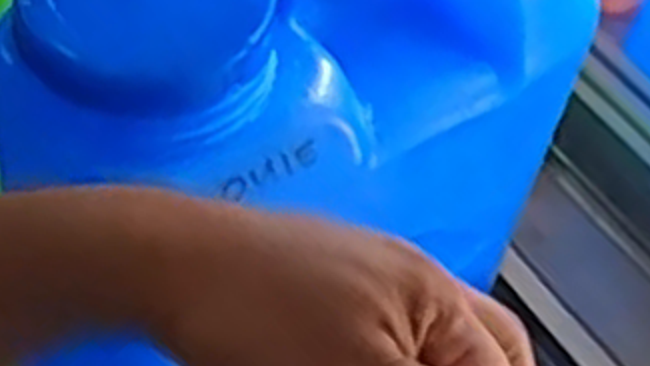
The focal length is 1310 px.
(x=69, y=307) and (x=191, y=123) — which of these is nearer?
(x=69, y=307)

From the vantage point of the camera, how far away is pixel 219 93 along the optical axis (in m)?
0.613

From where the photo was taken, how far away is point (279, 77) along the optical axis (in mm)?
646

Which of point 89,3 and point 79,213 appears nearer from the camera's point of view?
point 79,213

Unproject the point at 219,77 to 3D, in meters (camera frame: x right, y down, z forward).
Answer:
(-0.048, -0.048, 0.599)

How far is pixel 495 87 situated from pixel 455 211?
9.0 centimetres

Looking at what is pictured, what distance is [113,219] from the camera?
360 millimetres

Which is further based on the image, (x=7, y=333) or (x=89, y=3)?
(x=89, y=3)

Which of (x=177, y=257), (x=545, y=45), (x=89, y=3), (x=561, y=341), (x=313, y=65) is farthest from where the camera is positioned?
(x=561, y=341)

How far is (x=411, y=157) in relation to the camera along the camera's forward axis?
712 millimetres

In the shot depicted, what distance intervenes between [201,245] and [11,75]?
33.4 centimetres

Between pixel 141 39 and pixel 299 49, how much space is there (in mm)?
105

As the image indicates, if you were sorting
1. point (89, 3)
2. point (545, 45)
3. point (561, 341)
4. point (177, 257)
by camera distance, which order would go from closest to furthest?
point (177, 257), point (89, 3), point (545, 45), point (561, 341)

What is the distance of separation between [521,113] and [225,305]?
43.5 cm

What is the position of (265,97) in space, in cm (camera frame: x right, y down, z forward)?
(-2.9, -4.2, 63.8)

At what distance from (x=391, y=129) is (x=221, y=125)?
0.112 meters

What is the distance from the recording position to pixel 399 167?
708mm

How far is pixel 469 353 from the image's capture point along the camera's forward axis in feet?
1.237

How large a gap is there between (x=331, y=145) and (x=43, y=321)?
321mm

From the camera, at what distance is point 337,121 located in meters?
0.673

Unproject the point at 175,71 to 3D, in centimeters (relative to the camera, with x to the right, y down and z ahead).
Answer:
(-6.8, -5.1, 59.7)

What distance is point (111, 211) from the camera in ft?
1.188

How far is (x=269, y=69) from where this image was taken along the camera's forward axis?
639 mm
